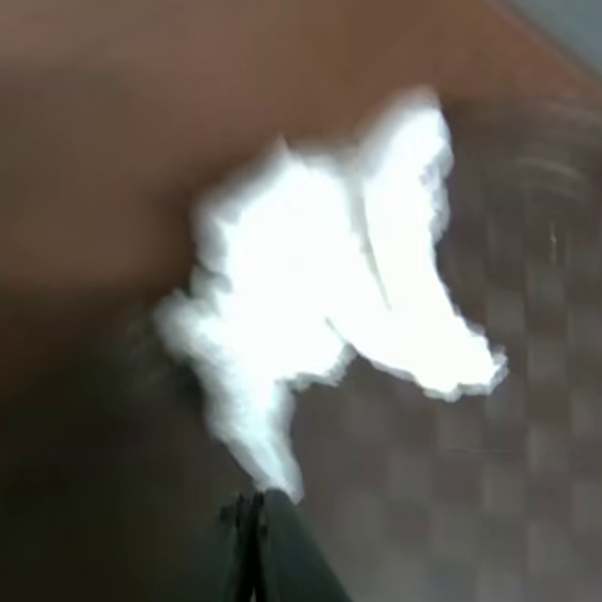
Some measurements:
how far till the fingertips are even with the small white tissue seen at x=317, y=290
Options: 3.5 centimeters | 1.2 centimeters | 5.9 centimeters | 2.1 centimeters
5.9 centimeters
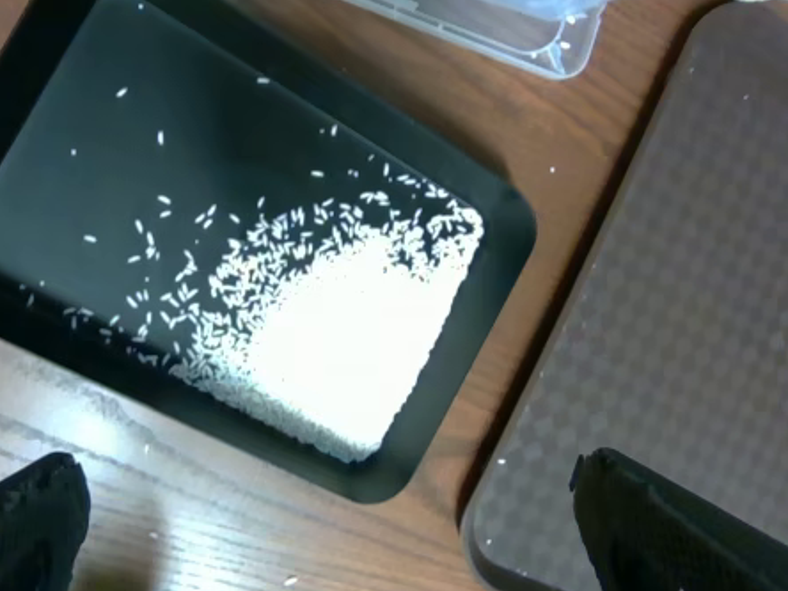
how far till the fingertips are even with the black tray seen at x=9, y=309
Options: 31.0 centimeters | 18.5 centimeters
18.5 centimeters
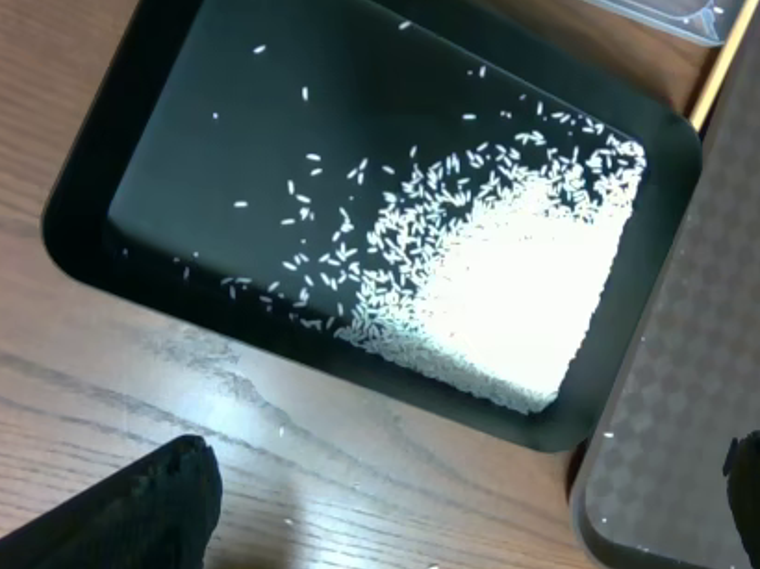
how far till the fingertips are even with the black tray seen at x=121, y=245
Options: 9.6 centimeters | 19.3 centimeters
19.3 centimeters
